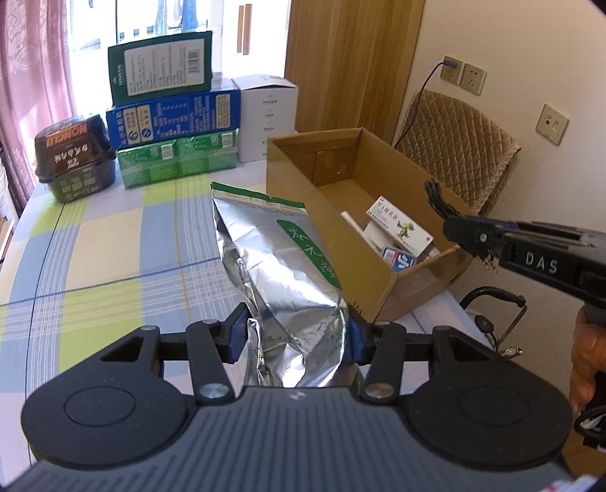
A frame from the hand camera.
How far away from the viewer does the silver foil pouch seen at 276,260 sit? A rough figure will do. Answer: 14 cm
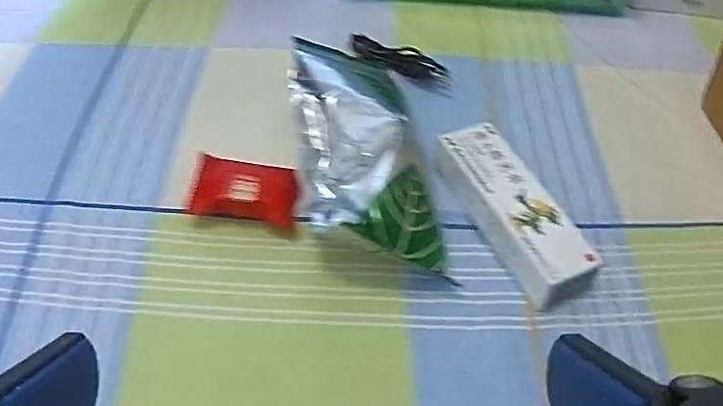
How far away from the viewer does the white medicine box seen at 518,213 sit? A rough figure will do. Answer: 40 cm
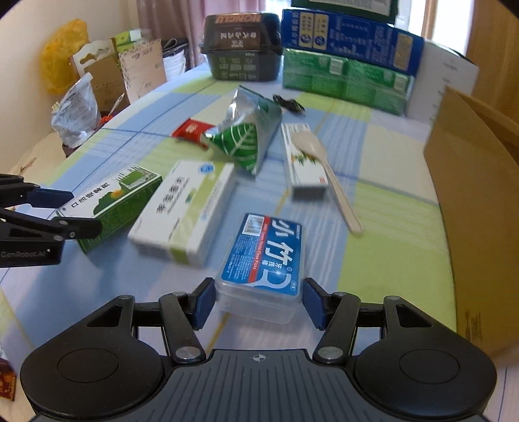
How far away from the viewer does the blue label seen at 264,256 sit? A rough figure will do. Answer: 14 cm
